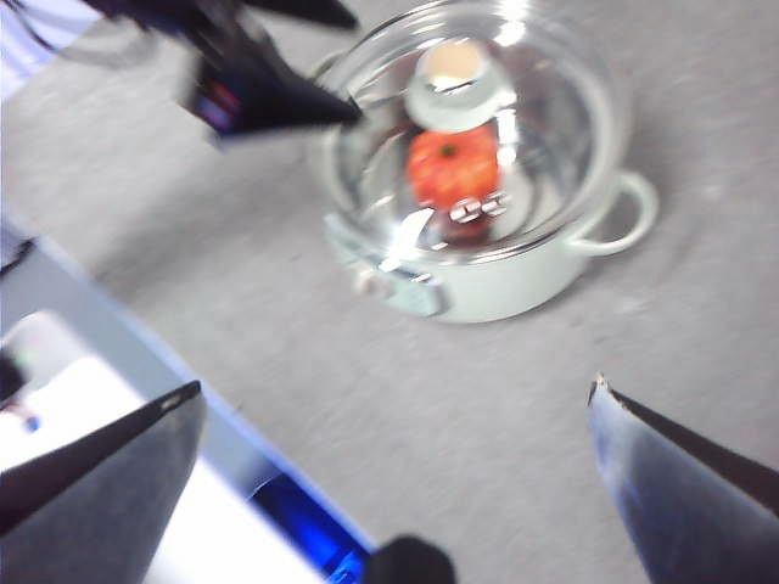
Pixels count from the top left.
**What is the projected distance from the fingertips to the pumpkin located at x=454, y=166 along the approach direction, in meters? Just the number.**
0.335

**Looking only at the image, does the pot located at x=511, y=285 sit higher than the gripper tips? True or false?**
true

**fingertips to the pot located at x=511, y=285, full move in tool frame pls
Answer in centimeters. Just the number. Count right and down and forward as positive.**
8.6, 7.4, 27.2

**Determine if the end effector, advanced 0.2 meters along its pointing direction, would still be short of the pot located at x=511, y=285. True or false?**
true

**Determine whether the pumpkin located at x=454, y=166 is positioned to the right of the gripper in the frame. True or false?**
true

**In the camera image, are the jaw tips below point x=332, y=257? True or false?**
true

